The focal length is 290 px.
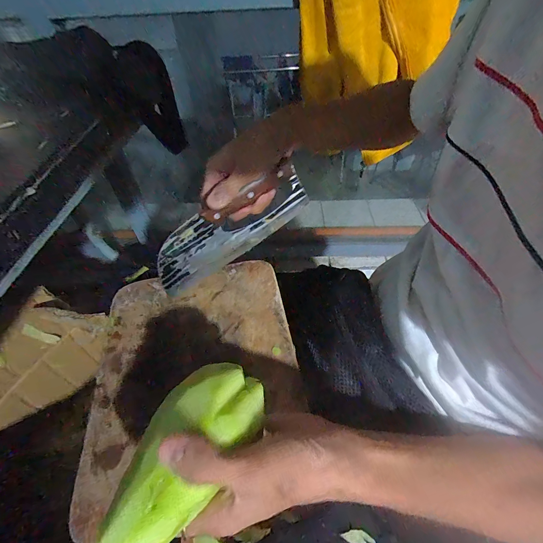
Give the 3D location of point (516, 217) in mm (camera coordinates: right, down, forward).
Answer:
(179, -39, 209)

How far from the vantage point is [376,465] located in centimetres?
20.6

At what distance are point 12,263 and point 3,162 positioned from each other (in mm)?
216

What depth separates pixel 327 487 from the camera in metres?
0.186

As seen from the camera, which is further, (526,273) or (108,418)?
(108,418)

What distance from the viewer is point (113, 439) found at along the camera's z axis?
0.986 ft

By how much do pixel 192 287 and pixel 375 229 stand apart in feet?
2.701

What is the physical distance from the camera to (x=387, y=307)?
319mm

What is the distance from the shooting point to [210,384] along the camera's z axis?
209mm

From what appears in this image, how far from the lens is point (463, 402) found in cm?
26.4

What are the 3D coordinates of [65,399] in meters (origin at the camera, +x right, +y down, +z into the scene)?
(-0.427, 0.266, 0.595)

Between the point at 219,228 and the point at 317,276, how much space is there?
15.6cm

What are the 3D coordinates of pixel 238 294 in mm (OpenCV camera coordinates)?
(-47, 32, 404)

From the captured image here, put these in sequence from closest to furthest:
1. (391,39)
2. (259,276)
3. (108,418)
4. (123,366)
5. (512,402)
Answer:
(512,402) < (108,418) < (123,366) < (259,276) < (391,39)

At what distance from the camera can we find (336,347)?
328 millimetres

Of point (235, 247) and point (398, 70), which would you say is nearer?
point (235, 247)

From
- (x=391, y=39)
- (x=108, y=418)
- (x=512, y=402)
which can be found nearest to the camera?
(x=512, y=402)

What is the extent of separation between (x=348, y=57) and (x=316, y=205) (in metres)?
0.751

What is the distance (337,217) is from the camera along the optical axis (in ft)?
4.161

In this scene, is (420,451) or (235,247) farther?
(235,247)

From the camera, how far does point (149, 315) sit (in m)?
0.391

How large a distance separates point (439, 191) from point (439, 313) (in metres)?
0.119

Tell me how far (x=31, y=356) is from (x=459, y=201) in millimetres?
705
